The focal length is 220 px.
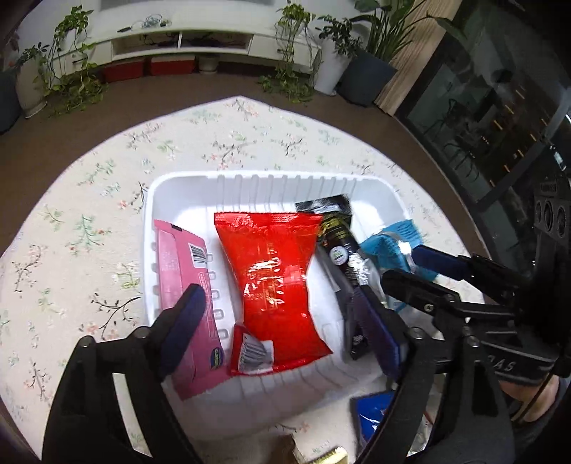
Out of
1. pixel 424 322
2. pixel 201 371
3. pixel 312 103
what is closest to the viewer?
pixel 201 371

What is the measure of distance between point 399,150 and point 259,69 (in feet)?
4.537

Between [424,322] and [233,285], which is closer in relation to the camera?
[233,285]

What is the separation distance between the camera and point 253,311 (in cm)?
13.4

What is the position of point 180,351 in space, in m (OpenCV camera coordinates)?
(-0.040, 0.050, 0.075)

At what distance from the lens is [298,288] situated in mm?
145

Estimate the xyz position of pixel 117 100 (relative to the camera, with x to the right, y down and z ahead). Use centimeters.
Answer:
(-102.4, -82.9, 94.0)

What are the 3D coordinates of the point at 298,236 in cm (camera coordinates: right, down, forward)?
(1.5, 0.5, 16.0)

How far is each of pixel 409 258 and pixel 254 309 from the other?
0.503 ft

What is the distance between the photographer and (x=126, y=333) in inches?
4.92

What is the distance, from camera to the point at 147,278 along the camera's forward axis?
4.96 inches

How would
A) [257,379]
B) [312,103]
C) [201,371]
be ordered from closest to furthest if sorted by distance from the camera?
[201,371]
[257,379]
[312,103]

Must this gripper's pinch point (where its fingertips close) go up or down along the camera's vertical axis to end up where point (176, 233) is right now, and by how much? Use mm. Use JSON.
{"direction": "up", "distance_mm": 33}

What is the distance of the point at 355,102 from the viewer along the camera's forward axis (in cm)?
176.0

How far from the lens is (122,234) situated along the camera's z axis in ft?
0.536

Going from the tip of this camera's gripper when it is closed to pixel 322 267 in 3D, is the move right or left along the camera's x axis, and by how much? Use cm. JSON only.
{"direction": "right", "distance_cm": 4.2}

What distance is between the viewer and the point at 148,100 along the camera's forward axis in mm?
1000

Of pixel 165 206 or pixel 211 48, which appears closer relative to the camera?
pixel 165 206

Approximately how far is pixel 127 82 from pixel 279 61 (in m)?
1.166

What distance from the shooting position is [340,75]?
1.542m

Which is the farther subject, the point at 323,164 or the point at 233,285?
the point at 323,164

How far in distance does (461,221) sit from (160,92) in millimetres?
2511

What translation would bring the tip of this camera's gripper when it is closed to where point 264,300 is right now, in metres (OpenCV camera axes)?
(-0.009, 0.010, 0.007)

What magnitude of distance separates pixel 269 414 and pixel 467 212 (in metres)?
2.364

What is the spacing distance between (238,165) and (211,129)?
76mm

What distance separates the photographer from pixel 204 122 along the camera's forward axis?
27.2 centimetres

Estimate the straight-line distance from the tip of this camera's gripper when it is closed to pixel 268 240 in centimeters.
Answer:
3.6
